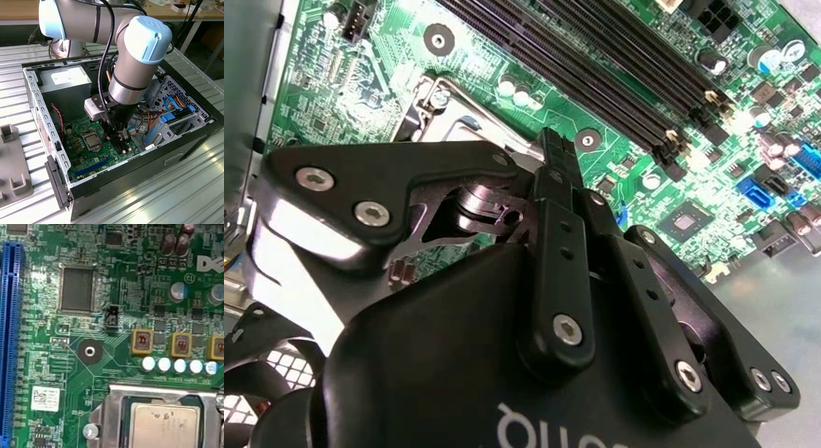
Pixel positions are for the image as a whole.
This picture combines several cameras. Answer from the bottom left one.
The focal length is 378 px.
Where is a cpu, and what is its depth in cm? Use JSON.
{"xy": [163, 437], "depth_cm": 17.6}
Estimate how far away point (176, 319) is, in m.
0.182
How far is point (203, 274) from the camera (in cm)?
18.2
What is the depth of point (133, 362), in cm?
18.1
